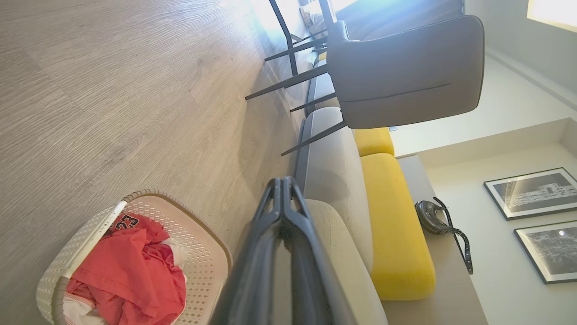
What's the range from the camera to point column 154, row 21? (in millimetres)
691 millimetres.

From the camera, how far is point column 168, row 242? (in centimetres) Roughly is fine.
The camera is 48 centimetres from point column 168, row 242.

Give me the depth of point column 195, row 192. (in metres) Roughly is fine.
0.66 metres, roughly.

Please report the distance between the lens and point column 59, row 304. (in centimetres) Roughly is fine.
Roughly 23 centimetres from the viewpoint.

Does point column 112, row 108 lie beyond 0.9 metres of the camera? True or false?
False.

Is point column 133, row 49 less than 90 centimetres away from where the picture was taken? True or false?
True.

